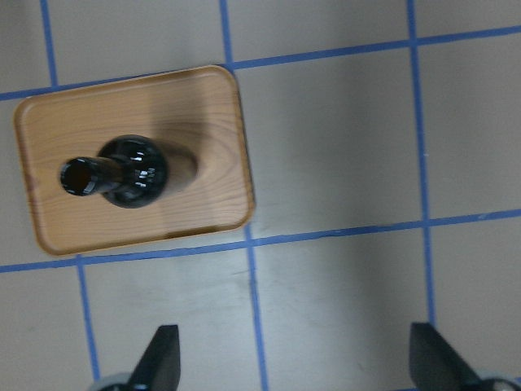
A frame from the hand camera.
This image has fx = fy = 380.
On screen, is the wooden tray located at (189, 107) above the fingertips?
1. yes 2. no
1.
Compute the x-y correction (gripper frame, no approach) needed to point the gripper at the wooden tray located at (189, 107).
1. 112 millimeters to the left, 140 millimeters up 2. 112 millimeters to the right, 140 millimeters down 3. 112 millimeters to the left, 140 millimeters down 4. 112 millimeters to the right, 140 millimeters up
1.
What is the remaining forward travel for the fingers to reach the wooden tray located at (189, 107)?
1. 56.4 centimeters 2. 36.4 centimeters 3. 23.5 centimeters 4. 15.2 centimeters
2.
